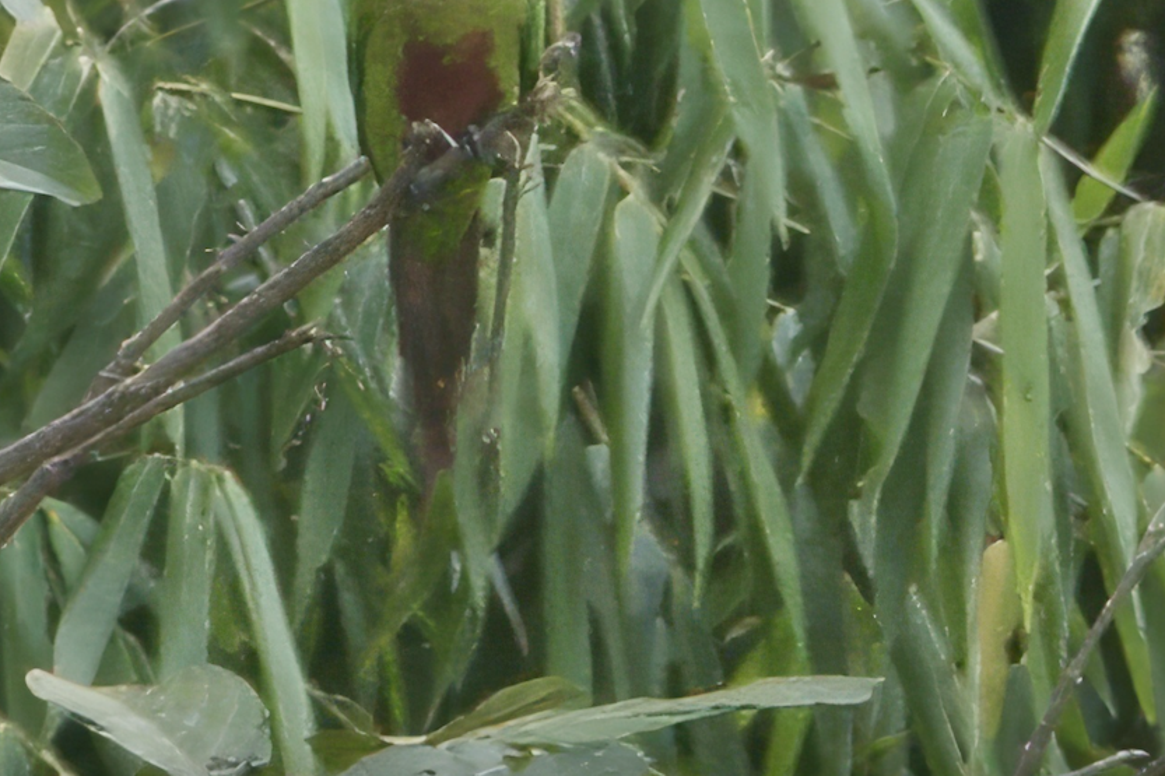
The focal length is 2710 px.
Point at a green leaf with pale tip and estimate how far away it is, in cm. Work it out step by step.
Pixel: (1025, 362)
Endpoints: (1018, 123), (1028, 617)
Apparent size = sqrt((1028 - 1018)^2 + (617 - 123)^2) = 494 px
Actual size: about 17.9 cm
Depth = focal length * actual size / apparent size = 2710 * 17.9 / 494 = 98.2 cm
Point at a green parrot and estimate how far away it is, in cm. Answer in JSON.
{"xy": [435, 73], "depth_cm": 98.1}
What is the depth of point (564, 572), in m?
1.045
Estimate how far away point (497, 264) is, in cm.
100.2
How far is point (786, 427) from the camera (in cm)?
107.1
